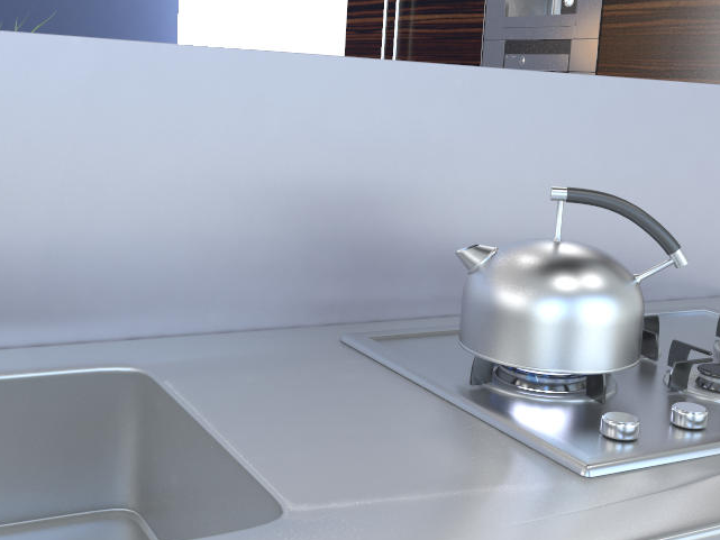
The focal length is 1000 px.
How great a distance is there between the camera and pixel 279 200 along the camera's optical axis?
1.40 metres

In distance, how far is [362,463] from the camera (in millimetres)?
951

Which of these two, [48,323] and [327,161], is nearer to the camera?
[48,323]

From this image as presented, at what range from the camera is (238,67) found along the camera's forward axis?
1333 millimetres

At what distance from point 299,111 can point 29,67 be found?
36cm

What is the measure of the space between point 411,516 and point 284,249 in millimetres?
643

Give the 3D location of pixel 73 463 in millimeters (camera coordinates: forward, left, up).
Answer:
(1221, 345, -232)

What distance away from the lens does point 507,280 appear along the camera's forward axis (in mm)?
1141

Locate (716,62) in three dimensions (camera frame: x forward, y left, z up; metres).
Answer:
(3.35, -1.22, 0.71)

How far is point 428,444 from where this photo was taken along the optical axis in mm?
1009

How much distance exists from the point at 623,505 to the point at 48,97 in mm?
821

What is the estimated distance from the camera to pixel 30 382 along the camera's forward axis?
1.18 metres

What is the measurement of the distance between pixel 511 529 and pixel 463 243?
78 cm

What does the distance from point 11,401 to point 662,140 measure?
45.0 inches

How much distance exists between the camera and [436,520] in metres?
0.83

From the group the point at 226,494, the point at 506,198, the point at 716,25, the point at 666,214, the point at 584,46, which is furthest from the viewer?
the point at 584,46

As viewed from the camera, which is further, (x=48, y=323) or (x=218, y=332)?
(x=218, y=332)

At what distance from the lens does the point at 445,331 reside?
143 cm

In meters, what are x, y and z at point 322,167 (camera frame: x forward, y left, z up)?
(1.42, 0.05, 0.15)

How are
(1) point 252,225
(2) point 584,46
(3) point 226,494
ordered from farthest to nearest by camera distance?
(2) point 584,46, (1) point 252,225, (3) point 226,494

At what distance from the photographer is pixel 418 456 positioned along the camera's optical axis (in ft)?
3.20

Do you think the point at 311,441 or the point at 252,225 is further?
the point at 252,225

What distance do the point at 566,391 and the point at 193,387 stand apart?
435 mm
